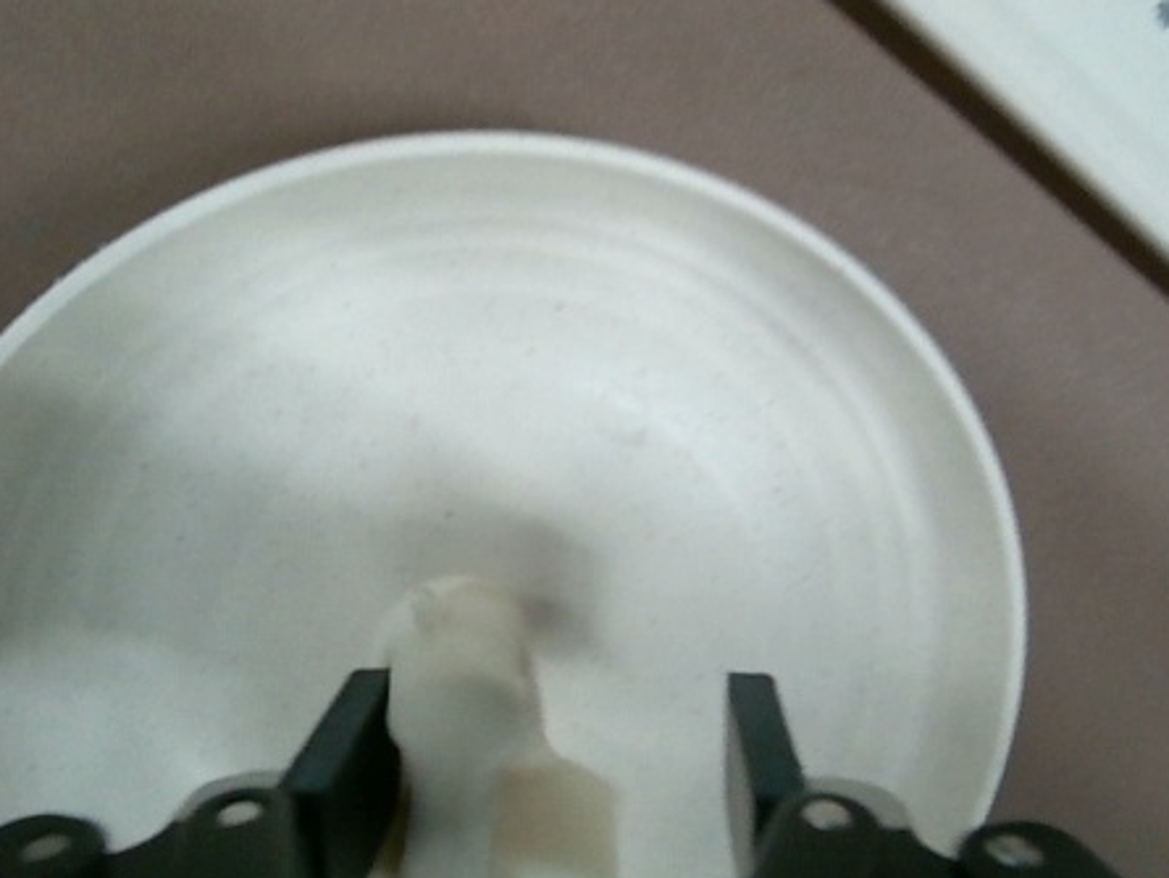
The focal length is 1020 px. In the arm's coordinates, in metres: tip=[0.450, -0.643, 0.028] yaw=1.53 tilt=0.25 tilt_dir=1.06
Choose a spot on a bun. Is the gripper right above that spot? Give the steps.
Bun: at (461, 734)
Going straight down, the gripper lands at: (559, 764)
Error right in the image ≈ -0.017 m
Error up in the image ≈ 0.019 m
Image right, in the arm's axes = (cos(yaw), sin(yaw)) = (cos(1.53), sin(1.53)) = (0.041, 0.999)
Image up, in the arm's axes = (-sin(yaw), cos(yaw)) = (-0.999, 0.041)
Move = error right × image right + error up × image up = -0.017 × (0.041, 0.999) + 0.019 × (-0.999, 0.041) = (-0.020, -0.016) m
Goal = tip + move = (0.450, -0.643) + (-0.020, -0.016) = (0.430, -0.659) m
Length of the move = √((-0.020)² + (-0.016)²) = 0.026 m
Lined up (within 0.02 m)? 0.026 ≥ 0.02, so no
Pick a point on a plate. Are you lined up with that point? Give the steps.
Plate: at (563, 345)
Going straight down, the gripper lands at: (559, 764)
Error right in the image ≈ 0.006 m
Error up in the image ≈ 0.064 m
Image right, in the arm's axes = (cos(yaw), sin(yaw)) = (cos(1.53), sin(1.53)) = (0.041, 0.999)
Image up, in the arm's axes = (-sin(yaw), cos(yaw)) = (-0.999, 0.041)
Move = error right × image right + error up × image up = 0.006 × (0.041, 0.999) + 0.064 × (-0.999, 0.041) = (-0.064, 0.009) m
Goal = tip + move = (0.450, -0.643) + (-0.064, 0.009) = (0.386, -0.634) m
Length of the move = √((-0.064)² + 0.009²) = 0.065 m
Lined up (within 0.02 m)? 0.065 ≥ 0.02, so no
